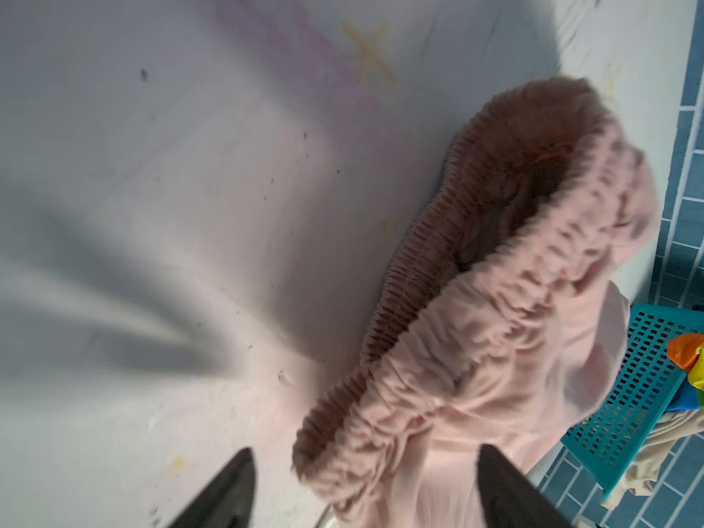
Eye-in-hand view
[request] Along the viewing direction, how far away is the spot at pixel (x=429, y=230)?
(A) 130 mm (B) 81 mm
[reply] (A) 130 mm
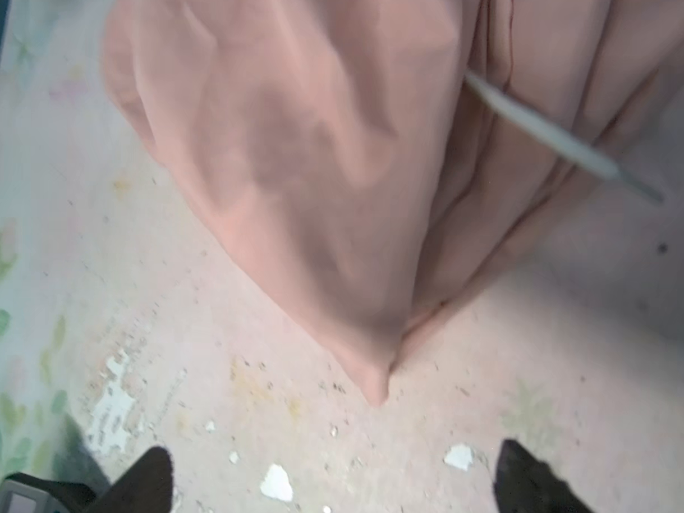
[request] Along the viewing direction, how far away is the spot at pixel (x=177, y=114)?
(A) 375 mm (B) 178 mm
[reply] (B) 178 mm
